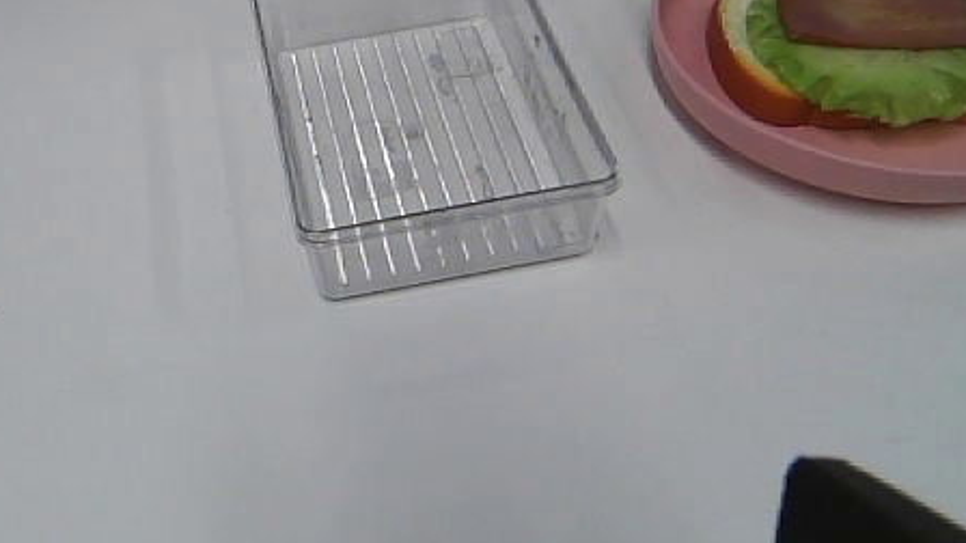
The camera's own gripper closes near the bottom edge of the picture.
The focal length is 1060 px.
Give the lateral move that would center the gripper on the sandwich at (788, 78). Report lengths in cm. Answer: right 20.7
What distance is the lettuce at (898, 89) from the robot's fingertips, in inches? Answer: 17.6
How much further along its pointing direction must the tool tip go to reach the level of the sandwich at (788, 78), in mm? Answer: 381
